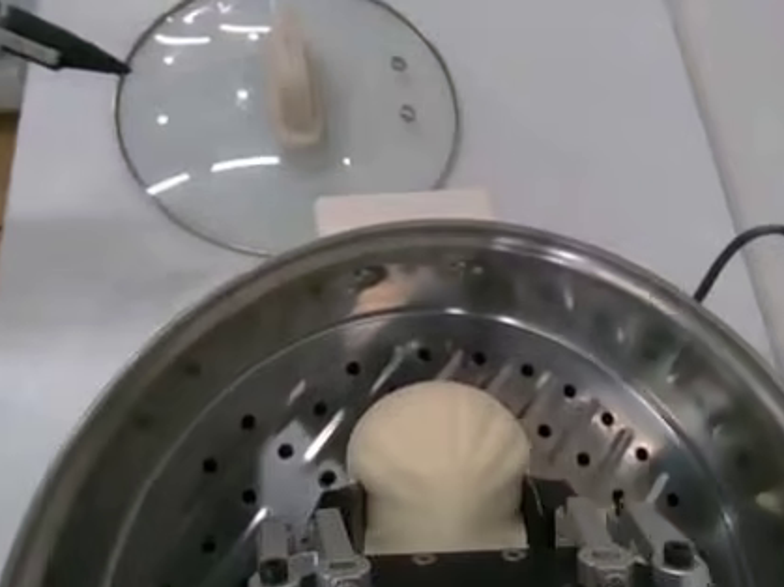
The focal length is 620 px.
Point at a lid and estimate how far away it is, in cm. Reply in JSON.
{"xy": [216, 100], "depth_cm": 50.7}
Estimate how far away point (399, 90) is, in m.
0.516
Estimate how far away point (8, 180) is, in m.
1.270
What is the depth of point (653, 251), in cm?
51.9
